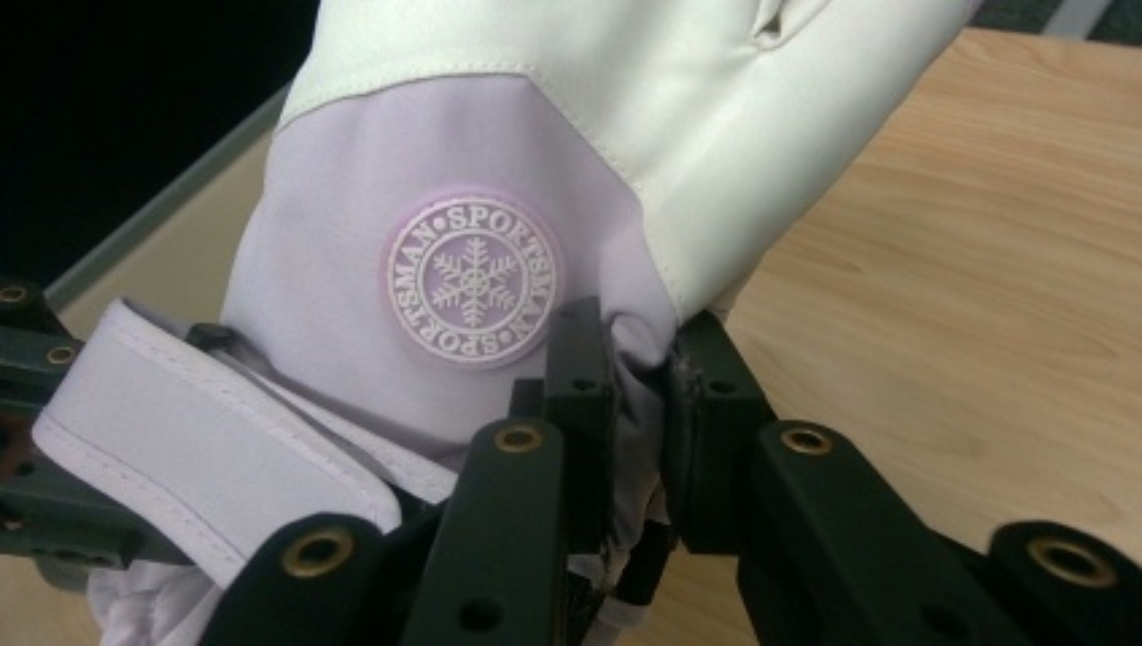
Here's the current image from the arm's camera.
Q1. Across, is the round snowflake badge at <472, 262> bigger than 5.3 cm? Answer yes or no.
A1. no

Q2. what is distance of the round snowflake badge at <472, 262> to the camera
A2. 9.2 cm

